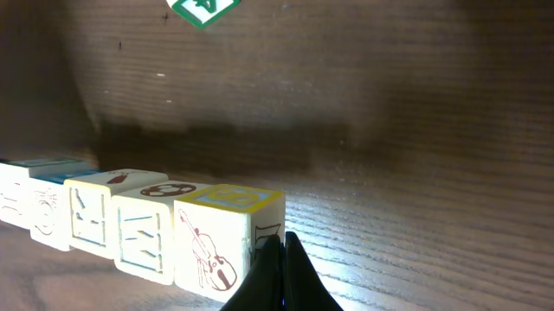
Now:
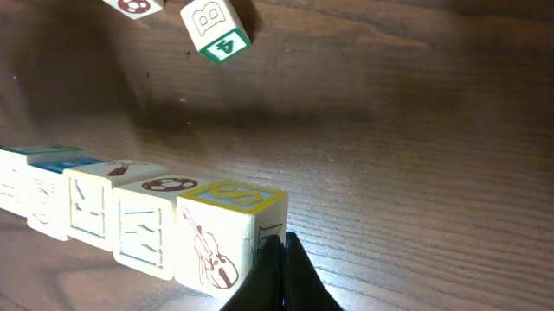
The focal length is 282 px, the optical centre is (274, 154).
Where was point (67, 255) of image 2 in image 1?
[43, 258]
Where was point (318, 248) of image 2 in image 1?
[328, 252]
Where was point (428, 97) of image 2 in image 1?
[469, 55]
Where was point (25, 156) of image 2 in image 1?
moved
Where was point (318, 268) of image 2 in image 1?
[327, 275]
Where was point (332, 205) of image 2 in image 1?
[344, 198]
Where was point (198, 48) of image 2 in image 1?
[171, 5]
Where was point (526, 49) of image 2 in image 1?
out of view
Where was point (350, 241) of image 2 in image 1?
[367, 243]
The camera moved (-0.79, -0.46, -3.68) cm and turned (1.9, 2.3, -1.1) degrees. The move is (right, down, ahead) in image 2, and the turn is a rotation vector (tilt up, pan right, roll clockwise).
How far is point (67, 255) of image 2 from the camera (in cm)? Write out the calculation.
Same point in image 1: (43, 258)
Lens distortion: small
Corrected for the turn = (43, 258) rotated by (-1.9, -2.3, 1.1) degrees = (18, 268)
Disparity in x = 18 − 67 = -49 px
Pixels from centre = 18 − 274 = -256 px
Depth = (focal length × move right − pixels from centre × move ahead) ÷ disparity = (282 × (-0.79) − (-256) × (-3.68)) ÷ (-49) = (-222.78 − 942.08) ÷ (-49) = -1164.86 ÷ (-49) = 23.8 cm
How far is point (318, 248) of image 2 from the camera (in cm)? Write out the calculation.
Same point in image 1: (328, 252)
Lens distortion: small
Corrected for the turn = (328, 252) rotated by (-1.9, -2.3, 1.1) degrees = (315, 263)
Disparity in y = 263 − 248 = 15 px
Pixels from centre = 263 − 154 = 109 px
Depth = (focal length × move down − pixels from centre × move ahead) ÷ disparity = (282 × (-0.46) − 109 × (-3.68)) ÷ 15 = (-129.72 − (-401.12)) ÷ 15 = 271.4 ÷ 15 = 18.1 cm
